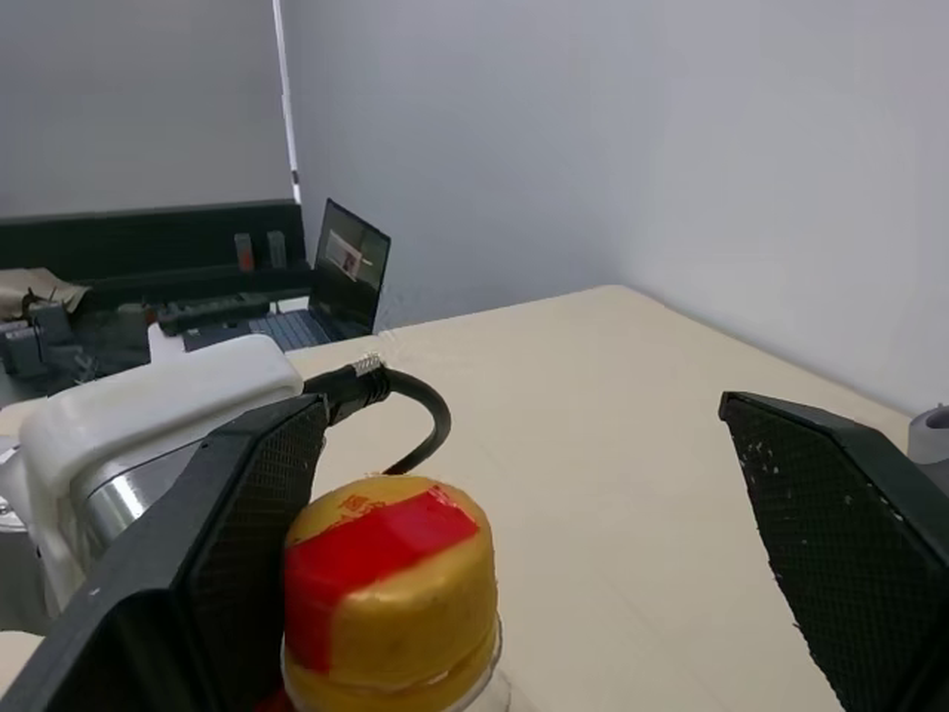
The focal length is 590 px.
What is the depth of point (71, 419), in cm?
11.0
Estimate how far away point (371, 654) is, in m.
0.070
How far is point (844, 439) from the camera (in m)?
0.074
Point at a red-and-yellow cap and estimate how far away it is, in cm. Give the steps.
Location: (389, 580)
Endpoints: (285, 593), (497, 593)
Apparent size = 497 − 285 = 212 px
Real size ≈ 2.8 cm
Depth = focal length × real size ÷ apparent size = 590 × 2.8 ÷ 212 = 7.8 cm
